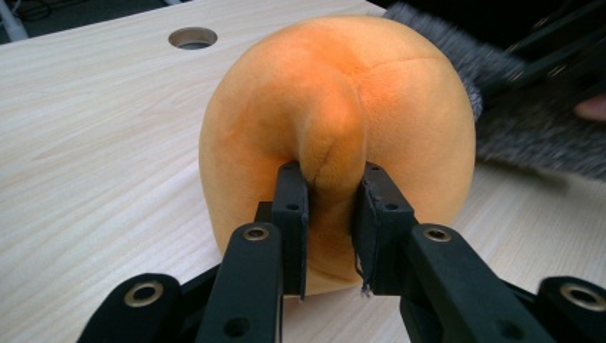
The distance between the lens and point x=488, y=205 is 0.213 meters.
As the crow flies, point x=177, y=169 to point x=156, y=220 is 0.040 meters.
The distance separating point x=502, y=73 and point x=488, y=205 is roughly 0.090 meters.
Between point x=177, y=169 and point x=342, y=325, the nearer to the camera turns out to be point x=342, y=325.
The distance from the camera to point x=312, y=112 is 0.089 meters.
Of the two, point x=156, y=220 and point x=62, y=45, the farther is point x=62, y=45.
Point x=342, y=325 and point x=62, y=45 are 0.347 meters apart.
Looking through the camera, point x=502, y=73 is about 0.171 meters away.
